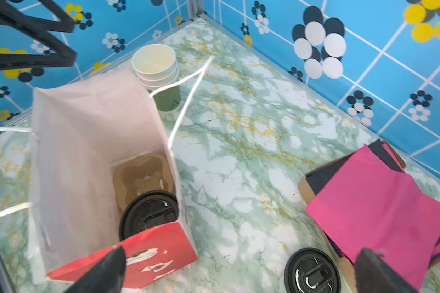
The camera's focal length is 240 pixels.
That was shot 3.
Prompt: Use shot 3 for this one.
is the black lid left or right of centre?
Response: Right.

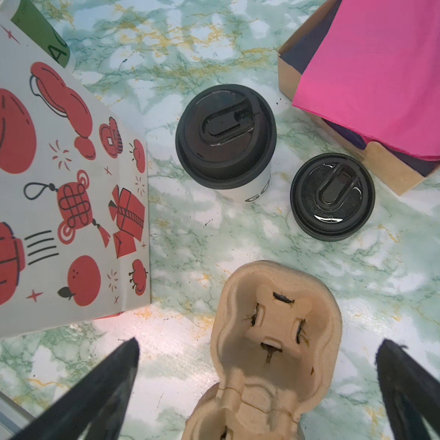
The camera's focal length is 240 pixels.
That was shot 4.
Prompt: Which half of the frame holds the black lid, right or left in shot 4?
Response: Right.

